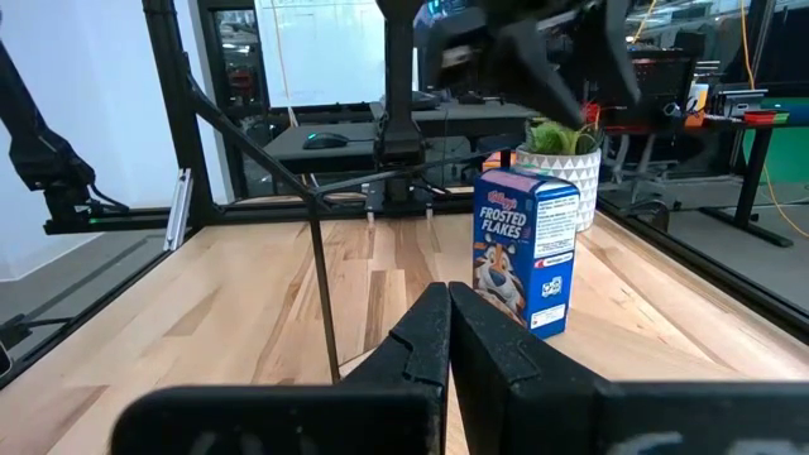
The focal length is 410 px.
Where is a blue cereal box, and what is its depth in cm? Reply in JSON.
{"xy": [526, 202], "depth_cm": 28.5}
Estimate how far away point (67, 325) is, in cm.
44.8
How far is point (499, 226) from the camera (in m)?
0.32
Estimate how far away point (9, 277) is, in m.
2.36
